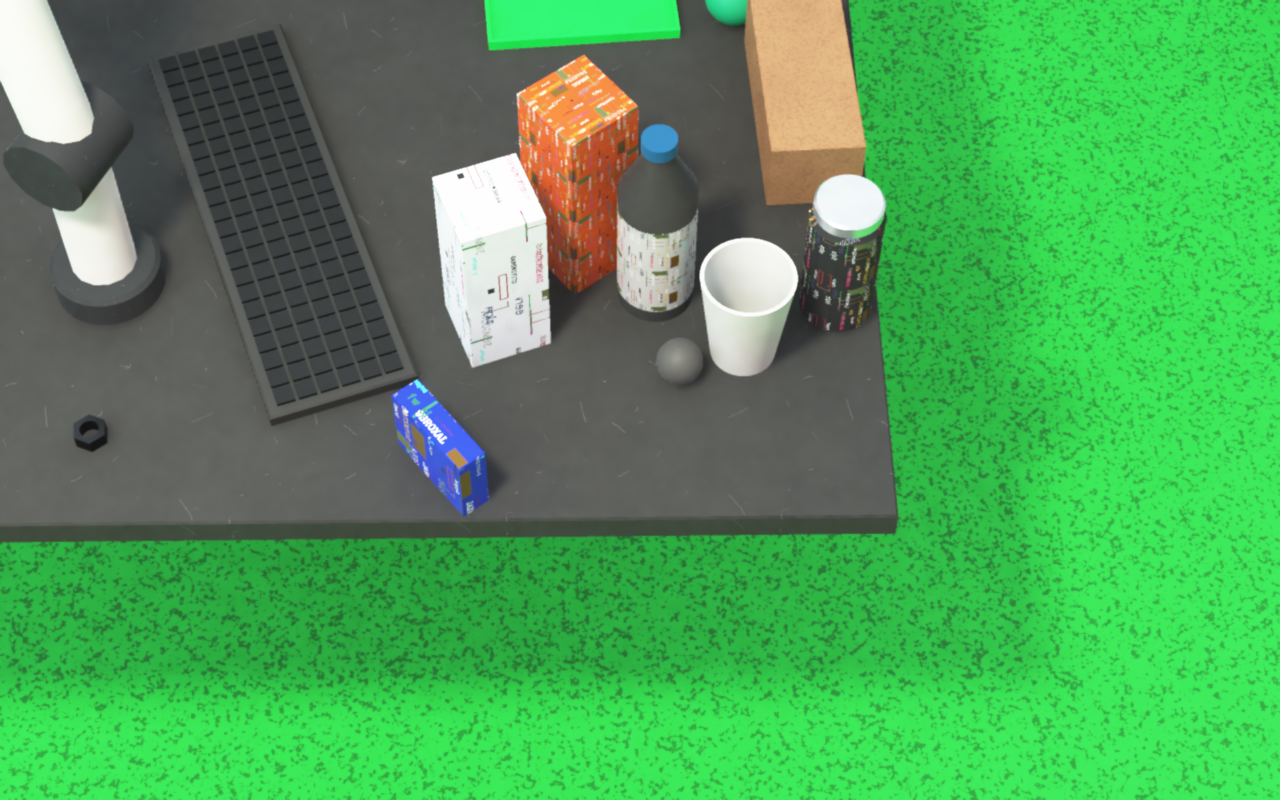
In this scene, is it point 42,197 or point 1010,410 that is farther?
point 1010,410

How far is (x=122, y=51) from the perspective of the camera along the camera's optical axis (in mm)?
2116

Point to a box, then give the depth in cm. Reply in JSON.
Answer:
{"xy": [493, 259], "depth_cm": 180.5}

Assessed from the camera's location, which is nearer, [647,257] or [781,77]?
[647,257]

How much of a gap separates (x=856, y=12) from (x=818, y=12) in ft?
3.492

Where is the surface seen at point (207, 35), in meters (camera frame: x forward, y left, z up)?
(2.129, 0.413, 0.348)

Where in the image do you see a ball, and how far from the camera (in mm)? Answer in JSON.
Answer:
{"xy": [679, 361], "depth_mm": 1879}

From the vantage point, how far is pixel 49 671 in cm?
250.9

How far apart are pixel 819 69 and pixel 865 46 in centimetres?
107.1

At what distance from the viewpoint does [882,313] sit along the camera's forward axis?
280.2 cm

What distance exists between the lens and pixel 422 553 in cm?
260.0

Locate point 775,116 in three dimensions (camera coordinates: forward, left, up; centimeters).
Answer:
(197.9, -12.0, 25.2)

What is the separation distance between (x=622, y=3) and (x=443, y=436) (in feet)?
1.866

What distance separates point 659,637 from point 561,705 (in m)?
0.140

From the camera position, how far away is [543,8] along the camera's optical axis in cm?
214.9

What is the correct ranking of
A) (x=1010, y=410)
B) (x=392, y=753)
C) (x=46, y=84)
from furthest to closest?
(x=1010, y=410) > (x=392, y=753) > (x=46, y=84)

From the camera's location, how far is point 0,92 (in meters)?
2.086

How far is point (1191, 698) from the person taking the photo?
98.68 inches

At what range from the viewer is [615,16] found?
214.5 centimetres
